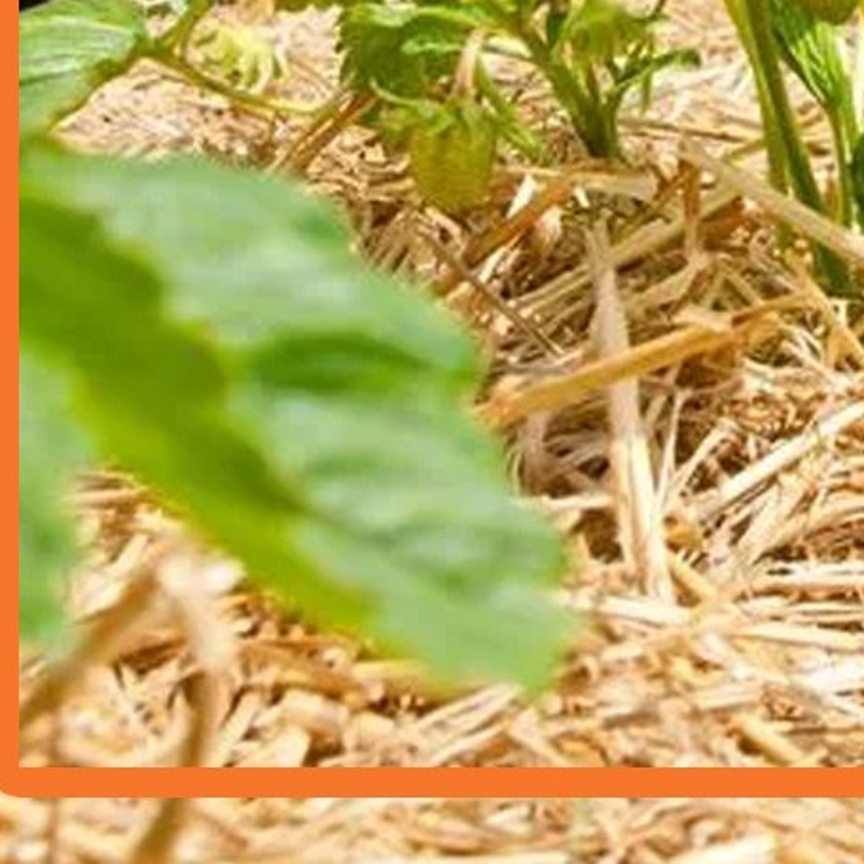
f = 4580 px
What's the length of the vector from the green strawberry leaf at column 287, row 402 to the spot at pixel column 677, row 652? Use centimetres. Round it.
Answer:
26 cm
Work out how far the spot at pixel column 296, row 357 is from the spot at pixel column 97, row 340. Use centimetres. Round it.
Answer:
2 cm
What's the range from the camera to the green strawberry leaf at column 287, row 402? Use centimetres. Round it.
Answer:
51 cm
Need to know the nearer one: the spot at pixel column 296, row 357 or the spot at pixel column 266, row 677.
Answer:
The spot at pixel column 296, row 357
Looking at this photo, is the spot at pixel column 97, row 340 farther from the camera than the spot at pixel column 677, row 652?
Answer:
No
